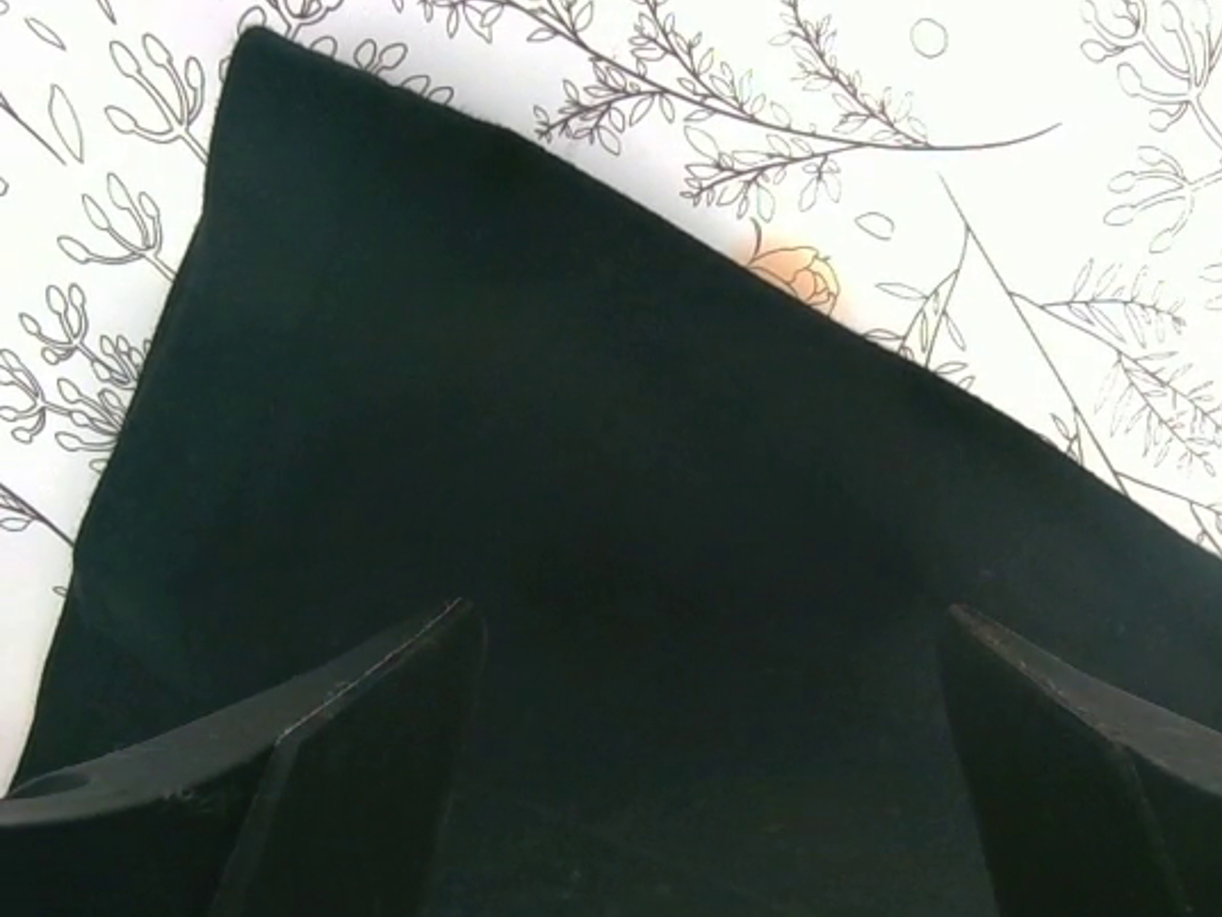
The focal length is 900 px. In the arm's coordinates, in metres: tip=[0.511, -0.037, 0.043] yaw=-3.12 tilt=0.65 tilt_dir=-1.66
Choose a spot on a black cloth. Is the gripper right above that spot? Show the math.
Black cloth: pixel (443, 375)
Going straight down, the gripper lands at: (696, 585)
Gap right in the image ≈ -0.044 m
Gap up in the image ≈ 0.040 m
Image right, in the arm's axes = (cos(yaw), sin(yaw)) = (cos(-3.12), sin(-3.12)) = (-1.000, -0.022)
Image up, in the arm's axes = (-sin(yaw), cos(yaw)) = (0.022, -1.000)
Move = gap right · image right + gap up · image up = -0.044 · (-1.000, -0.022) + 0.040 · (0.022, -1.000) = (0.045, -0.039) m
New position = tip + move = (0.511, -0.037) + (0.045, -0.039) = (0.556, -0.076) m
Distance to move = √(0.045² + (-0.039)²) = 0.060 m
Lined up (within 0.02 m)? 0.060 ≥ 0.02, so no
